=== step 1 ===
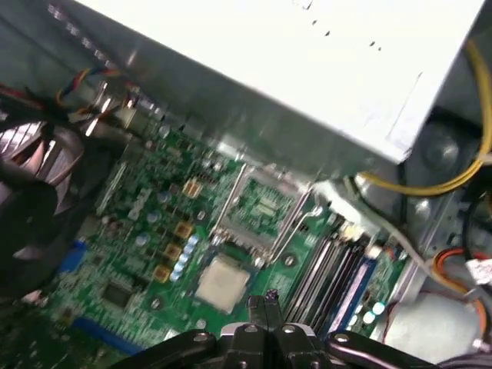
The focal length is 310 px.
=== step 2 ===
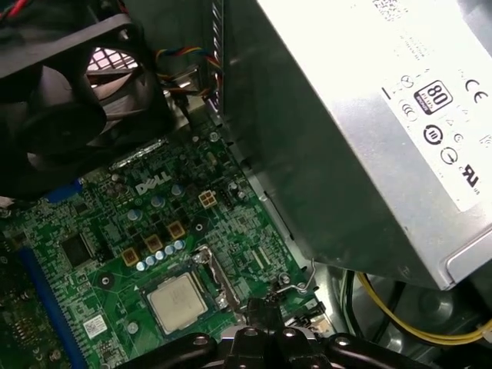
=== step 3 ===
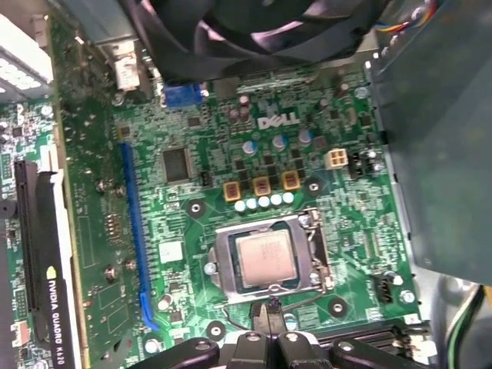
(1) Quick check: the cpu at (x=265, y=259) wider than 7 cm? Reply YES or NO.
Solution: NO
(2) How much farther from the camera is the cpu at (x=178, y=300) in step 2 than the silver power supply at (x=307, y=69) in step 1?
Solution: 11.7 cm
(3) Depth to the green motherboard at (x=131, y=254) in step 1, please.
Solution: 23.1 cm
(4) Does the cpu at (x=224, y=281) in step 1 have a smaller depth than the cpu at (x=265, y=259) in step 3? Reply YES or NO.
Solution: NO
